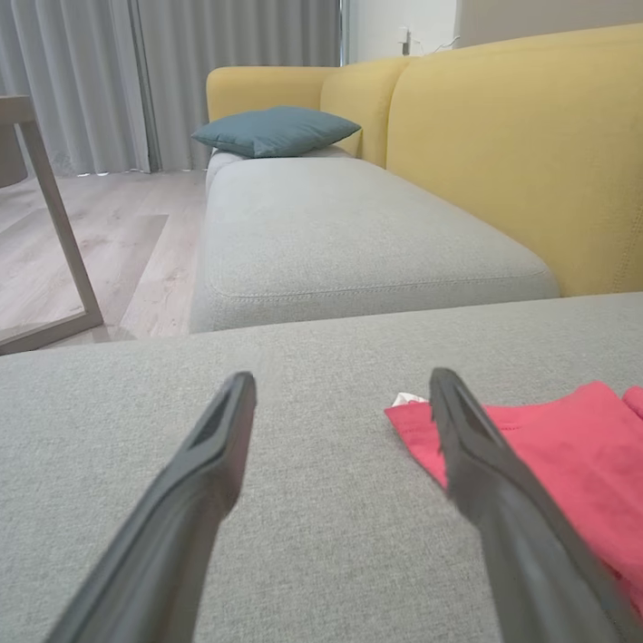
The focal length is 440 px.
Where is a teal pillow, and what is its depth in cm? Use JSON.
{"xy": [281, 130], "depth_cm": 157.9}
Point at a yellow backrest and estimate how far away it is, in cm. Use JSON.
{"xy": [619, 139], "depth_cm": 60.5}
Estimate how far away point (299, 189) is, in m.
1.000
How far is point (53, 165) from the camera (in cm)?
320.8
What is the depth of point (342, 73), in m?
2.110
